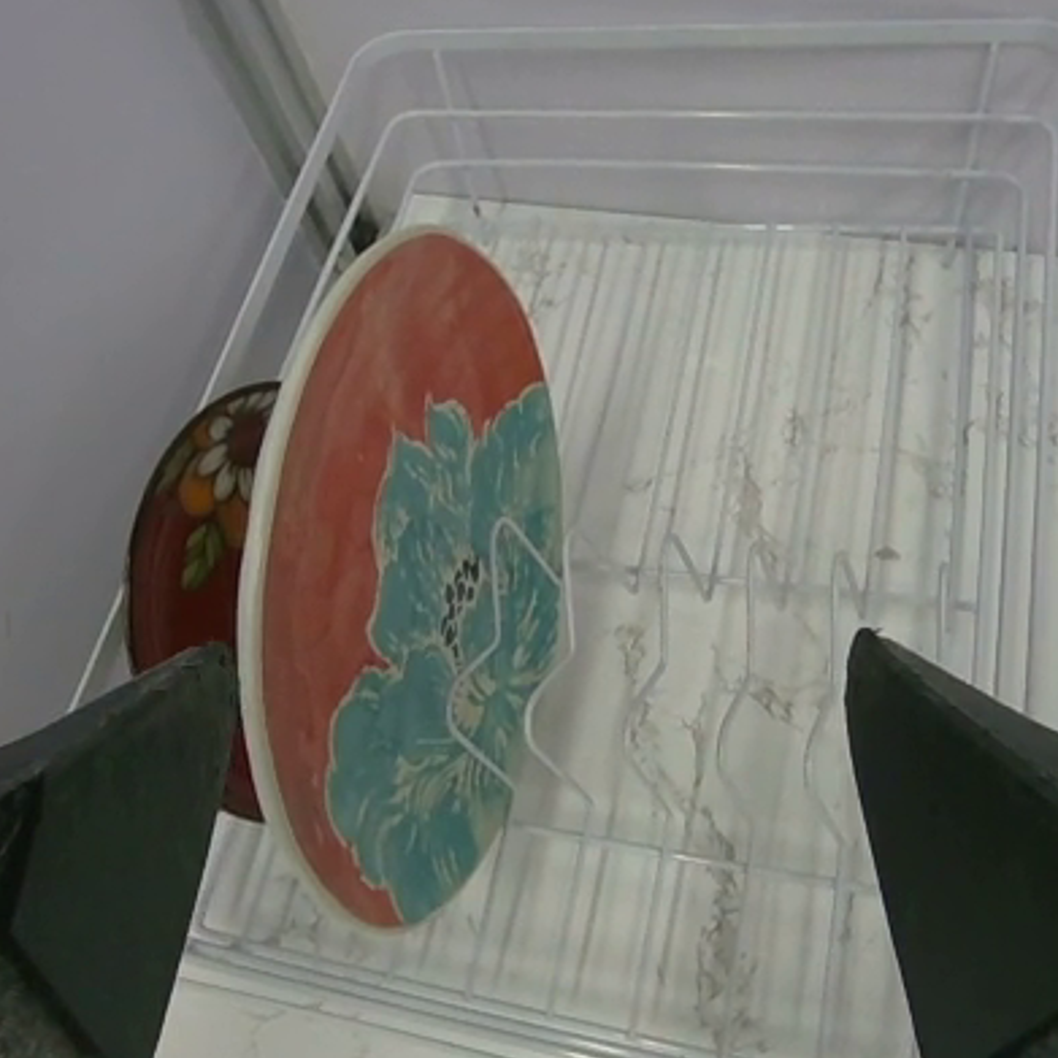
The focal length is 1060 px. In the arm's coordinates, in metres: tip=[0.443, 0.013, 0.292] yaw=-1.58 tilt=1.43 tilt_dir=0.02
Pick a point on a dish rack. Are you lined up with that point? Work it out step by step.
Dish rack: pixel (886, 155)
Where the gripper would land if lowered straight down: (677, 982)
Offset right in the image ≈ 0.121 m
Offset up in the image ≈ 0.335 m
Image right, in the arm's axes = (cos(yaw), sin(yaw)) = (cos(-1.58), sin(-1.58)) = (-0.009, -1.000)
Image up, in the arm's axes = (-sin(yaw), cos(yaw)) = (1.000, -0.009)
Move = offset right × image right + offset up × image up = 0.121 × (-0.009, -1.000) + 0.335 × (1.000, -0.009) = (0.334, -0.124) m
Goal = tip + move = (0.443, 0.013) + (0.334, -0.124) = (0.777, -0.111) m
Distance to move = √(0.334² + (-0.124)²) = 0.356 m
Lined up (within 0.02 m)? 0.356 ≥ 0.02, so no
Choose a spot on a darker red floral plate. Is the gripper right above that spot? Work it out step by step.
Darker red floral plate: pixel (196, 547)
Where the gripper would land if lowered straight down: (677, 982)
Offset right in the image ≈ -0.147 m
Offset up in the image ≈ 0.124 m
Image right, in the arm's axes = (cos(yaw), sin(yaw)) = (cos(-1.58), sin(-1.58)) = (-0.009, -1.000)
Image up, in the arm's axes = (-sin(yaw), cos(yaw)) = (1.000, -0.009)
Move = offset right × image right + offset up × image up = -0.147 × (-0.009, -1.000) + 0.124 × (1.000, -0.009) = (0.125, 0.146) m
Goal = tip + move = (0.443, 0.013) + (0.125, 0.146) = (0.568, 0.159) m
Distance to move = √(0.125² + 0.146²) = 0.192 m
Lined up (within 0.02 m)? 0.192 ≥ 0.02, so no
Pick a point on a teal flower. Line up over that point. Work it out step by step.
Teal flower: pixel (401, 618)
Where the gripper would land if lowered straight down: (677, 982)
Offset right in the image ≈ -0.075 m
Offset up in the image ≈ 0.095 m
Image right, in the arm's axes = (cos(yaw), sin(yaw)) = (cos(-1.58), sin(-1.58)) = (-0.009, -1.000)
Image up, in the arm's axes = (-sin(yaw), cos(yaw)) = (1.000, -0.009)
Move = offset right × image right + offset up × image up = -0.075 × (-0.009, -1.000) + 0.095 × (1.000, -0.009) = (0.096, 0.074) m
Goal = tip + move = (0.443, 0.013) + (0.096, 0.074) = (0.539, 0.087) m
Distance to move = √(0.096² + 0.074²) = 0.121 m
Lined up before moving (within 0.02 m)? 0.121 ≥ 0.02, so no
